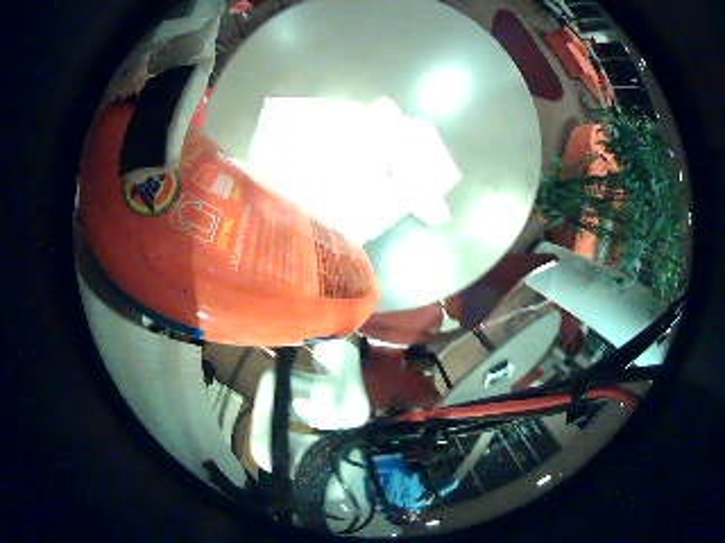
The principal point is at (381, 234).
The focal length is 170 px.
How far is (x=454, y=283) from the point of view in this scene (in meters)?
0.426

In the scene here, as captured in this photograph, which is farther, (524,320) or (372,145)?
(524,320)

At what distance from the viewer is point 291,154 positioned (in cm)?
29.0

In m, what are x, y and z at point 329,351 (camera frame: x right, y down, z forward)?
(-0.109, 0.240, 0.272)

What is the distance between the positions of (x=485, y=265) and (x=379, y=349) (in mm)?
817

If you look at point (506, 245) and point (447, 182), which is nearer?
point (447, 182)

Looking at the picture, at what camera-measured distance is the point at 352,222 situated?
249 mm

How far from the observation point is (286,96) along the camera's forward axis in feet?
0.863

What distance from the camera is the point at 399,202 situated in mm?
259

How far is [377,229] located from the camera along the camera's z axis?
0.264 metres

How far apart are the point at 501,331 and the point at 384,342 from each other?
2.108 m

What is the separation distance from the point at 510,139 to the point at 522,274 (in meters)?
0.478

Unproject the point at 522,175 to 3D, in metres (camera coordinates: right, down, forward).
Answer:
(0.395, -0.150, 0.400)

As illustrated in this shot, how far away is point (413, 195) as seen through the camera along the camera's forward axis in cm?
26.0

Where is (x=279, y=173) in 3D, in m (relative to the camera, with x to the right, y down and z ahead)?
(-0.210, -0.106, 0.293)

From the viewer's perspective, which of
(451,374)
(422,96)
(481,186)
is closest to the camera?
(422,96)

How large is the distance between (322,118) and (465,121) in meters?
0.322

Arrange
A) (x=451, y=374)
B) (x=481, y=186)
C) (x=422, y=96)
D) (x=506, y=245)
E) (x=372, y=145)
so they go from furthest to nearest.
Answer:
(x=451, y=374) > (x=506, y=245) > (x=481, y=186) > (x=422, y=96) > (x=372, y=145)

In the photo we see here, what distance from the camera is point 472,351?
70.09 inches

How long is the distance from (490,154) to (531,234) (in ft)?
5.870

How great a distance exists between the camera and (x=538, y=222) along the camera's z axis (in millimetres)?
1522

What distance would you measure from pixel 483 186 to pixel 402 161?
0.856 feet

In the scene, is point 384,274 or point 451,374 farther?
point 451,374
